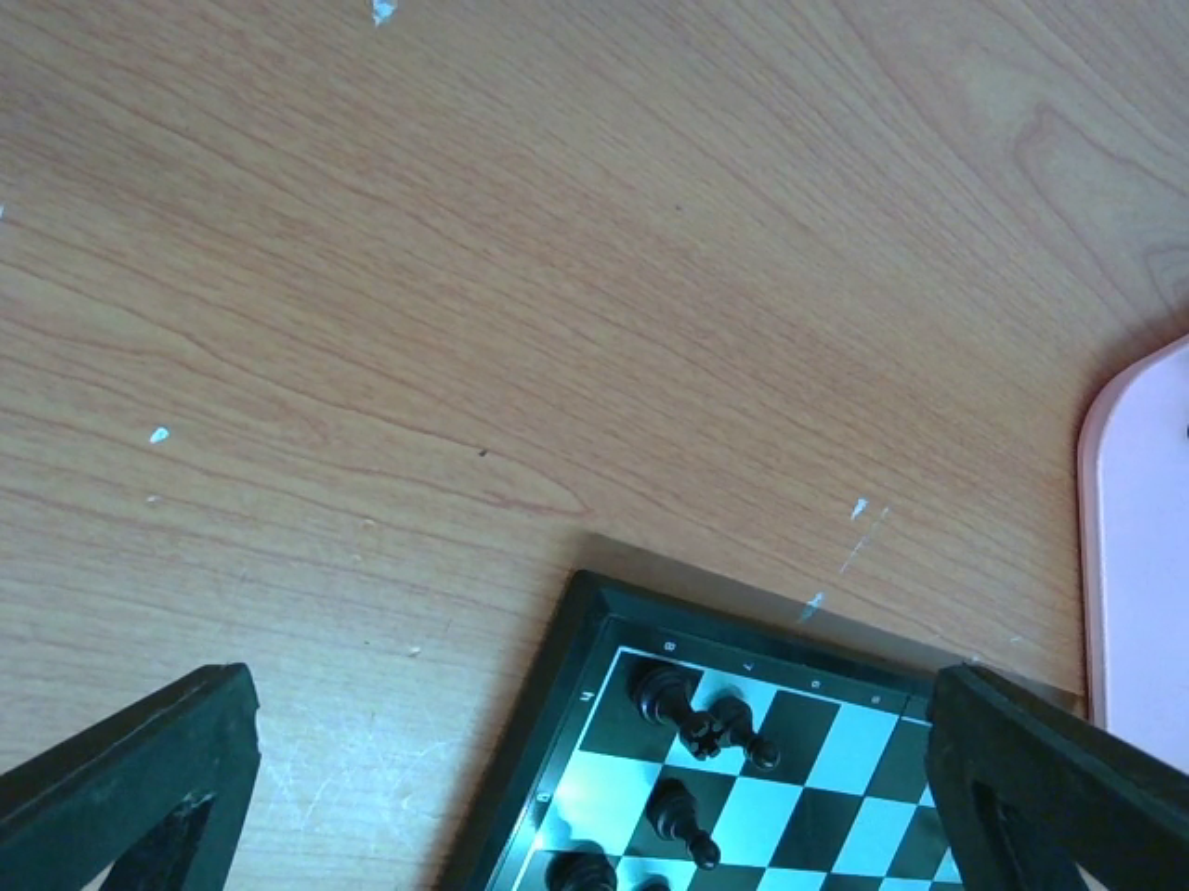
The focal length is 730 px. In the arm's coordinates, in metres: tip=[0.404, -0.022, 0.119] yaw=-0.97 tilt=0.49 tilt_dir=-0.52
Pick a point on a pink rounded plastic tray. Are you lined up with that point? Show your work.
Pink rounded plastic tray: at (1134, 455)
Where the gripper would land: (417, 502)
Offset right in the picture ≈ 0.305 m
Offset up in the picture ≈ -0.019 m, ignoring height (the point only appears above the landing spot because of the viewpoint)
Picture right, in the arm's axes = (cos(yaw), sin(yaw)) = (cos(-0.97), sin(-0.97)) = (0.565, -0.825)
Picture up, in the arm's axes = (-sin(yaw), cos(yaw)) = (0.825, 0.565)
Move = offset right × picture right + offset up × picture up = 0.305 × (0.565, -0.825) + (-0.019) × (0.825, 0.565) = (0.157, -0.262) m
New position = tip + move = (0.404, -0.022) + (0.157, -0.262) = (0.561, -0.284) m
Distance to move = √(0.157² + (-0.262)²) = 0.305 m
Lined up (within 0.02 m)? 0.305 ≥ 0.02, so no
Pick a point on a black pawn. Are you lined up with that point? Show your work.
Black pawn: at (757, 752)
Where the gripper would land: (417, 502)
Offset right in the picture ≈ 0.087 m
Offset up in the picture ≈ -0.079 m
Picture right, in the arm's axes = (cos(yaw), sin(yaw)) = (cos(-0.97), sin(-0.97)) = (0.565, -0.825)
Picture up, in the arm's axes = (-sin(yaw), cos(yaw)) = (0.825, 0.565)
Move = offset right × picture right + offset up × picture up = 0.087 × (0.565, -0.825) + (-0.079) × (0.825, 0.565) = (-0.016, -0.116) m
New position = tip + move = (0.404, -0.022) + (-0.016, -0.116) = (0.388, -0.138) m
Distance to move = √((-0.016)² + (-0.116)²) = 0.117 m
Lined up (within 0.02 m)? 0.117 ≥ 0.02, so no
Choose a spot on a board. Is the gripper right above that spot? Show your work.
Board: at (840, 817)
Where the gripper would land: (417, 502)
Offset right in the picture ≈ 0.141 m
Offset up in the picture ≈ -0.134 m
Picture right, in the arm's axes = (cos(yaw), sin(yaw)) = (cos(-0.97), sin(-0.97)) = (0.565, -0.825)
Picture up, in the arm's axes = (-sin(yaw), cos(yaw)) = (0.825, 0.565)
Move = offset right × picture right + offset up × picture up = 0.141 × (0.565, -0.825) + (-0.134) × (0.825, 0.565) = (-0.031, -0.192) m
New position = tip + move = (0.404, -0.022) + (-0.031, -0.192) = (0.373, -0.214) m
Distance to move = √((-0.031)² + (-0.192)²) = 0.194 m
Lined up (within 0.02 m)? 0.194 ≥ 0.02, so no
